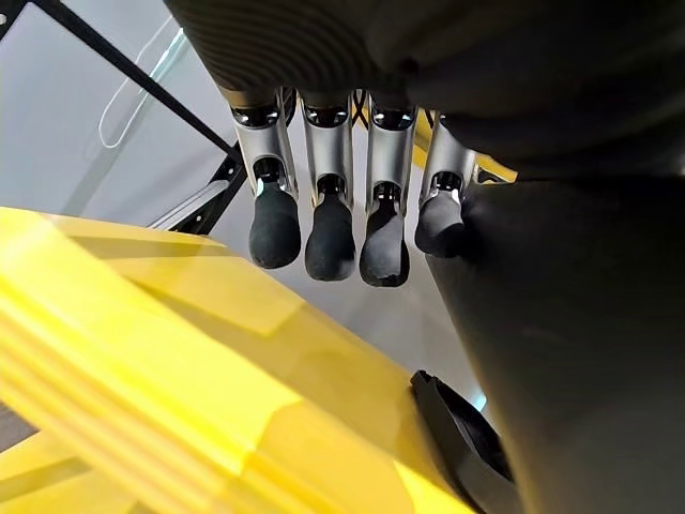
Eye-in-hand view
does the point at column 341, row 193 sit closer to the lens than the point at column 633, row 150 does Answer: Nope.
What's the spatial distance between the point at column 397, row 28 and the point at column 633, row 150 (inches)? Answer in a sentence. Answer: As the crow flies, the point at column 397, row 28 to the point at column 633, row 150 is 2.0 inches.
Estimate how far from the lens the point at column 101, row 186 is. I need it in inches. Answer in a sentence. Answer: The range from the camera to the point at column 101, row 186 is 32.5 inches.
